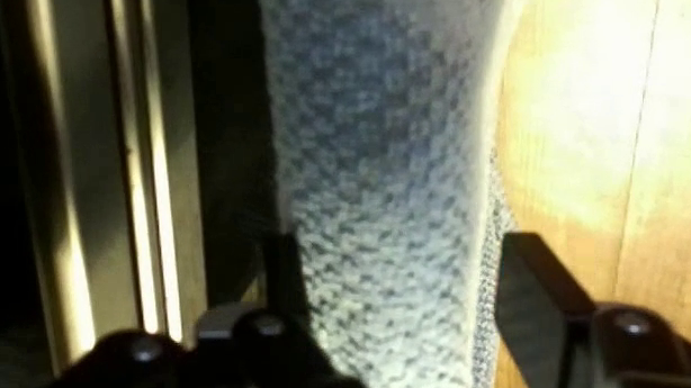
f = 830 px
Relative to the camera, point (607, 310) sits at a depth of 136 mm.
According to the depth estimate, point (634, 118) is 958 mm from the camera.
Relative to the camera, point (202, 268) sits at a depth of 216 mm.
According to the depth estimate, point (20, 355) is 130 mm from the camera.
